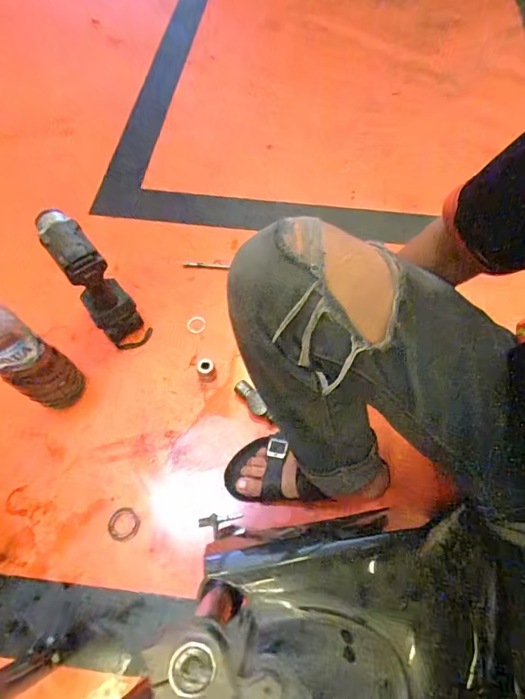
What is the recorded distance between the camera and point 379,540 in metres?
0.312

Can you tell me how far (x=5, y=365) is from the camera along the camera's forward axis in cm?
58.5

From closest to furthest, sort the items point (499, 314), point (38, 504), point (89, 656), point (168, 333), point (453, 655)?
point (453, 655)
point (499, 314)
point (89, 656)
point (38, 504)
point (168, 333)

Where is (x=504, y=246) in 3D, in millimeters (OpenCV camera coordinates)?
(207, -89, 336)

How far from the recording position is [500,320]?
1.694ft

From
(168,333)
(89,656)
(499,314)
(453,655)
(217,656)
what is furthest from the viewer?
(168,333)

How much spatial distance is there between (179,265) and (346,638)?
0.831 m

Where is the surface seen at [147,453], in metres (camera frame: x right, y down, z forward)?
(-0.205, 0.187, 0.725)

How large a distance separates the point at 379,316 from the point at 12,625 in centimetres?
82.6

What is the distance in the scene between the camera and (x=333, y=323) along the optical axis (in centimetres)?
33.2

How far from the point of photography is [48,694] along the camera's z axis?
590 mm

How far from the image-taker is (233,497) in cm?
69.6

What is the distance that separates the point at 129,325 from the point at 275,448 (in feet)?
1.249

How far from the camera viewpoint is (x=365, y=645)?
26.9cm

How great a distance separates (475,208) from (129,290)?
73.6 centimetres

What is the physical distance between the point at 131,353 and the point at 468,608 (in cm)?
69.1

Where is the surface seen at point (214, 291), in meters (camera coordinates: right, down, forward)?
(-0.103, -0.125, 0.863)

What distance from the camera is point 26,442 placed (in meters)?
0.747

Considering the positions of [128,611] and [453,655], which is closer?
[453,655]

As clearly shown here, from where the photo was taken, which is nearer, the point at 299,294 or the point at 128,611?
the point at 299,294

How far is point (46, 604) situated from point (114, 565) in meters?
0.116

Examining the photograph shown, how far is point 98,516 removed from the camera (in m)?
0.684

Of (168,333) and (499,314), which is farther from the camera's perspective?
(168,333)
